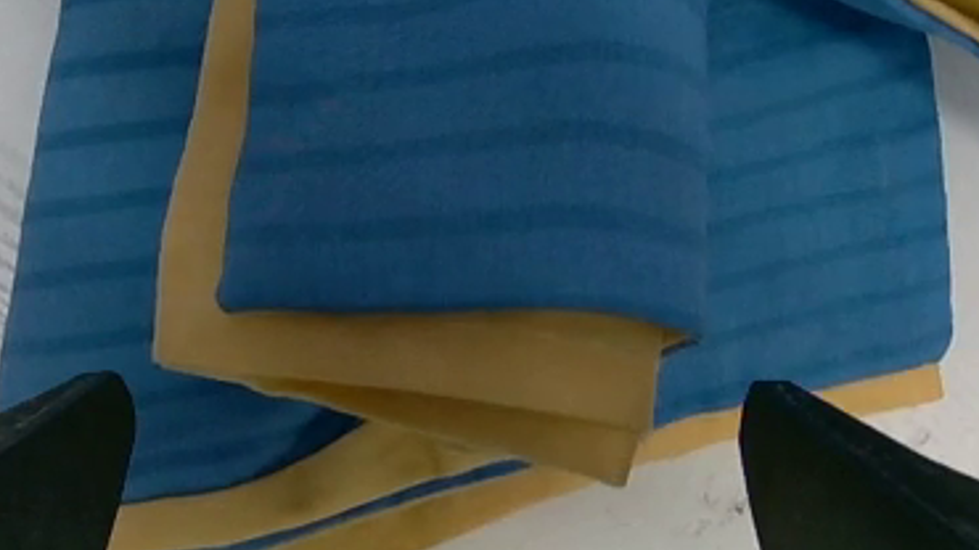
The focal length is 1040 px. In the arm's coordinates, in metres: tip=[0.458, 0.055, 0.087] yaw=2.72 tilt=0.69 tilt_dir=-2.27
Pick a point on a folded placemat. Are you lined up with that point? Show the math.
Folded placemat: pixel (485, 80)
Where the gripper would land, going straight down: (434, 398)
Offset right in the image ~ 0.009 m
Offset up in the image ~ 0.045 m
Image right, in the arm's axes = (cos(yaw), sin(yaw)) = (cos(2.72), sin(2.72)) = (-0.912, 0.409)
Image up, in the arm's axes = (-sin(yaw), cos(yaw)) = (-0.409, -0.912)
Move = offset right * image right + offset up * image up = 0.009 * (-0.912, 0.409) + 0.045 * (-0.409, -0.912) = (-0.027, -0.037) m
New position = tip + move = (0.458, 0.055) + (-0.027, -0.037) = (0.431, 0.018) m
Length of the move = sqrt((-0.027)**2 + (-0.037)**2) = 0.046 m
Lined up (within 0.02 m)? 0.046 >= 0.02, so no
